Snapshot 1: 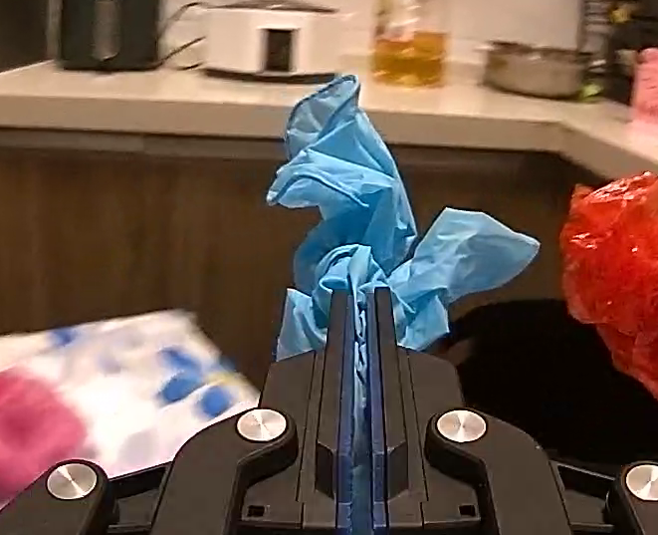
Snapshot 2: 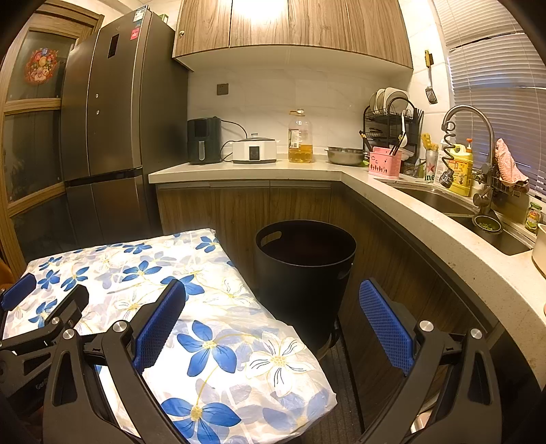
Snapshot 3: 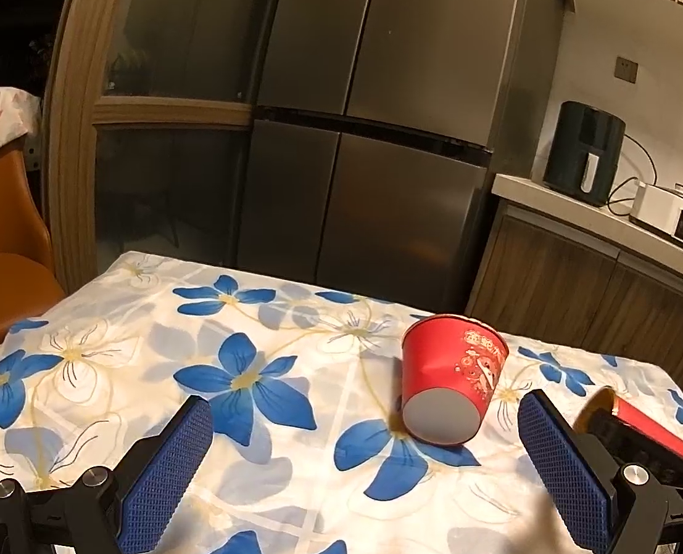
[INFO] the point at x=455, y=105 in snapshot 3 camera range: 69.5 centimeters
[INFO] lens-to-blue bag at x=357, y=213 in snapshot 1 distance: 15.3 centimeters
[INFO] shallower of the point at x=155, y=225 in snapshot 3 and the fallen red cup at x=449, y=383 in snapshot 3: the fallen red cup at x=449, y=383 in snapshot 3
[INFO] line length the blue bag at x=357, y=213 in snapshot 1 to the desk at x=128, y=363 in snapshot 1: 39.8 centimeters
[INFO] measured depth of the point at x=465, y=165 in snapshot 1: 90.1 centimeters
